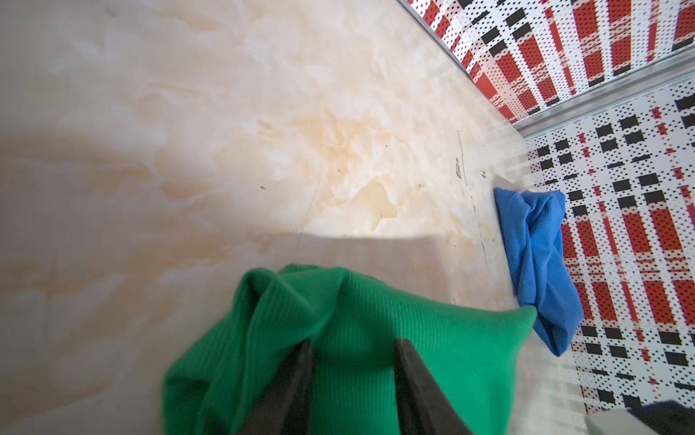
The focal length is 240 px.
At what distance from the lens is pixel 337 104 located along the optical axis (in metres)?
0.155

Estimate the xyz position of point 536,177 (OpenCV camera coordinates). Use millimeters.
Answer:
(441, -85, 580)

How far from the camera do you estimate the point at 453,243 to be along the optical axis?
22.2cm

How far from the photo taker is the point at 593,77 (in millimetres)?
464

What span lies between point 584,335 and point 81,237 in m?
0.740

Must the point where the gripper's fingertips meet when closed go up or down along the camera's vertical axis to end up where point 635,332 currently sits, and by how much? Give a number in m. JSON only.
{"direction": "down", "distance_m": 0.152}

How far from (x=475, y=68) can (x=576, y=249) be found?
0.416 meters

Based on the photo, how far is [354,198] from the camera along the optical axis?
0.147 metres

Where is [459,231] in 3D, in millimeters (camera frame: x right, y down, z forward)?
(105, 15, 235)

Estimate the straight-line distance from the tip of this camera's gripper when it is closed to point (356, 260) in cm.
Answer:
5.2

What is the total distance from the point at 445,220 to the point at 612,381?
0.567 meters

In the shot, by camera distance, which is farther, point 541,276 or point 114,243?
point 541,276

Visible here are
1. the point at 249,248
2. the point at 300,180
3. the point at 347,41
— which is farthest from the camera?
the point at 347,41

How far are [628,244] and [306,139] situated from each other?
0.654 metres

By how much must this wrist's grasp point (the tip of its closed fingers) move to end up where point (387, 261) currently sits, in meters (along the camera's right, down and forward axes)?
(0.024, -0.023, 0.062)

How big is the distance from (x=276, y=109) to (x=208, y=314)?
0.091 metres

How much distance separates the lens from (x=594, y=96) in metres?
0.489

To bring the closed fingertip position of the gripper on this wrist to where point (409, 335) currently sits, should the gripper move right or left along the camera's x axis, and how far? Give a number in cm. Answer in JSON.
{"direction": "right", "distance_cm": 2.4}

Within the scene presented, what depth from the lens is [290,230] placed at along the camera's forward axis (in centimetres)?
11.5

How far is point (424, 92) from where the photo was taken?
244 millimetres

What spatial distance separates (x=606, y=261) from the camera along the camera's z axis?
0.486 m

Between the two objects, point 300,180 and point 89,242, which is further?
point 300,180

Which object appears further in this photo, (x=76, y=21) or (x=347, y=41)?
(x=347, y=41)

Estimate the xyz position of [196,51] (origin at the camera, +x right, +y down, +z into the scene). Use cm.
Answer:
(-6.5, -6.4, 10.2)

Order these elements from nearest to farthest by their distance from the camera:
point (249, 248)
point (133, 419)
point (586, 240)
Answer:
point (133, 419), point (249, 248), point (586, 240)

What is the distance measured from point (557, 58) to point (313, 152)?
0.527 metres

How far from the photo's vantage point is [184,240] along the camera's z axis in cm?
8.6
